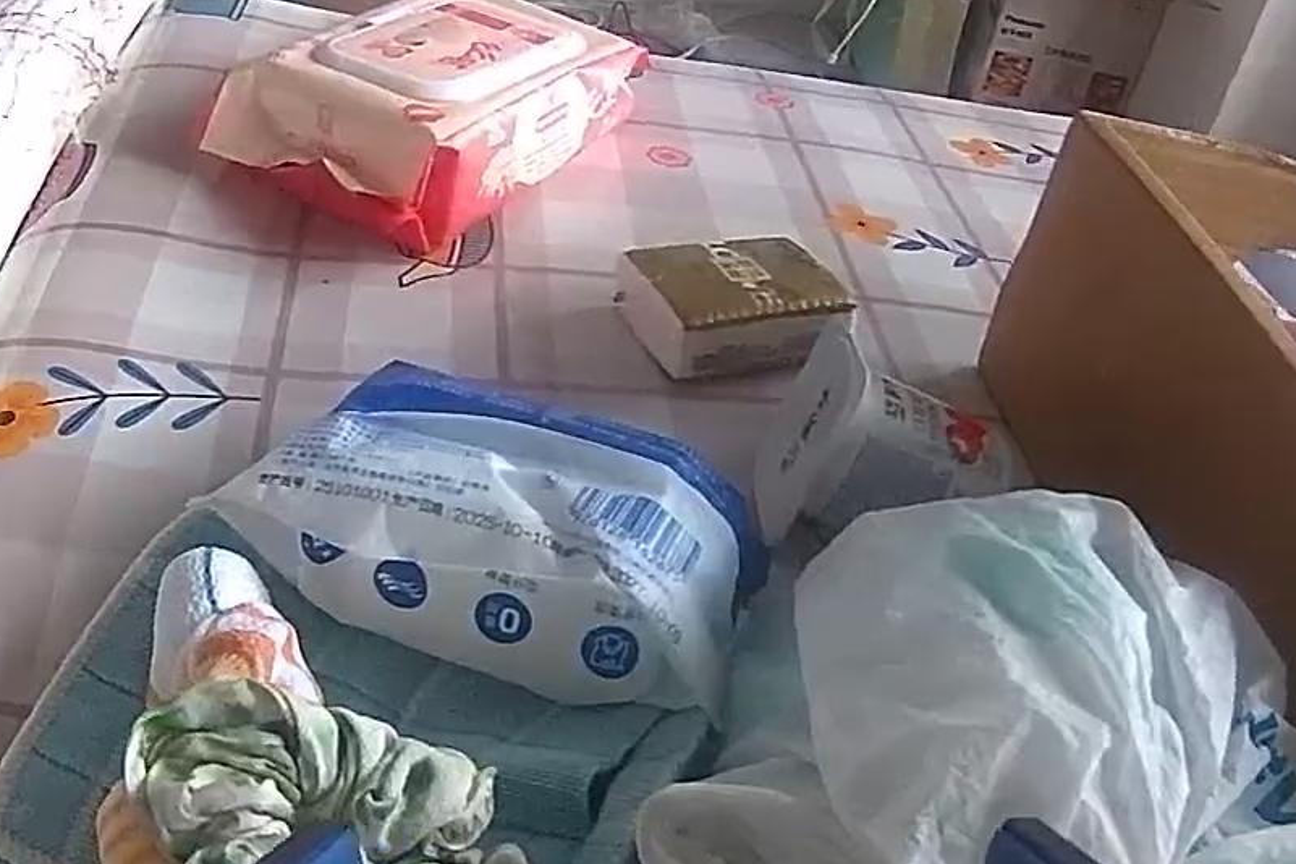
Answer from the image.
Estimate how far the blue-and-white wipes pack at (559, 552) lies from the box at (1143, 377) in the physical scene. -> 20.2 centimetres
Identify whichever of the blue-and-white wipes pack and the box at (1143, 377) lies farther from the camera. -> the box
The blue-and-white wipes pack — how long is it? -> 12.7 centimetres
